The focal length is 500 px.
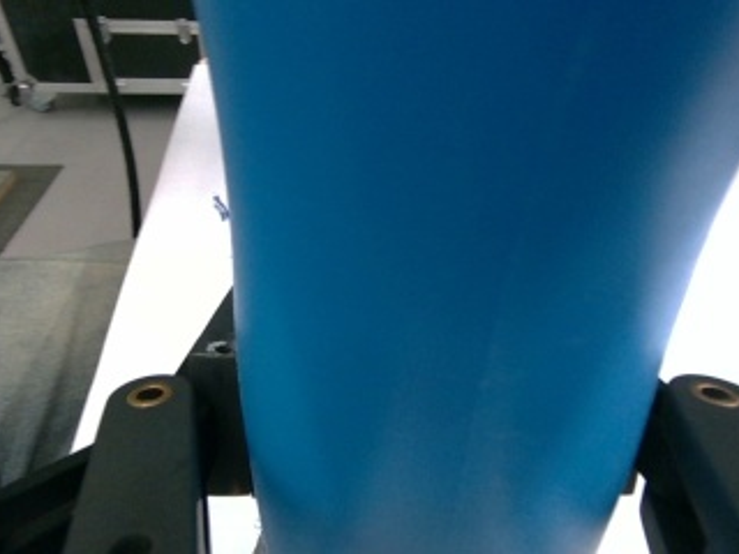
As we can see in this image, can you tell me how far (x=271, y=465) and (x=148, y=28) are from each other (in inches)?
77.13

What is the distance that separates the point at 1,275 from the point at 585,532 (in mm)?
472

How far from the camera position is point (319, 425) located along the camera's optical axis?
0.197 feet

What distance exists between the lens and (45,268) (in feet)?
1.366

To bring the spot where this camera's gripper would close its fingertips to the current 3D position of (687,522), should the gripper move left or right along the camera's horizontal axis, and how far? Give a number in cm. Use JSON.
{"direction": "right", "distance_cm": 3.7}

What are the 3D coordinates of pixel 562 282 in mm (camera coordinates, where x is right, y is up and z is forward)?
(18, -1, 47)

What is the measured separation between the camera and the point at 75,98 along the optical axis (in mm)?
2013

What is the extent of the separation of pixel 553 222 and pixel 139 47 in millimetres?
2009

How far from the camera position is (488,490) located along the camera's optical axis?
0.202ft

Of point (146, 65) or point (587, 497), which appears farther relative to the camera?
point (146, 65)

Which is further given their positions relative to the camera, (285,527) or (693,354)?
(693,354)

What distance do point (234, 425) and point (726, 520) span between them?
0.065 metres

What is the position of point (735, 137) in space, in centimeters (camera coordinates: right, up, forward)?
(3.2, 1.2, 4.5)

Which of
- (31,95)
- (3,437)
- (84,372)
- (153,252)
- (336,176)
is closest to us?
(336,176)

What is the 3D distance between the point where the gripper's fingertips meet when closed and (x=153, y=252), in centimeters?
22.2

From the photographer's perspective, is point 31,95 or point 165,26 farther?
point 31,95

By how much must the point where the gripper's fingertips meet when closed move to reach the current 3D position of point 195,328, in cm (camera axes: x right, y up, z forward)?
(-9.2, -2.0, 13.5)

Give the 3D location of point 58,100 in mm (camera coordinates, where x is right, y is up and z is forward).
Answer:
(-1261, 718, 1981)

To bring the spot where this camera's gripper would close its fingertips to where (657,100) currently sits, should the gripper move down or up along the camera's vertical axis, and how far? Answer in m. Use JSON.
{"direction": "up", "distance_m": 0.020}

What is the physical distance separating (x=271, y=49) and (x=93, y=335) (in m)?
0.426

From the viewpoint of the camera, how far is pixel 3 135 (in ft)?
5.747

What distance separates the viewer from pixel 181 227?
30.9 centimetres

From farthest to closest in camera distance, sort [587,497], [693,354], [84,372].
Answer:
1. [84,372]
2. [693,354]
3. [587,497]

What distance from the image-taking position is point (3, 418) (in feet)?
1.161

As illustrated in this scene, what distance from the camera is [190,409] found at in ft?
0.230

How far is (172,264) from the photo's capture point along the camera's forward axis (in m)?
0.283
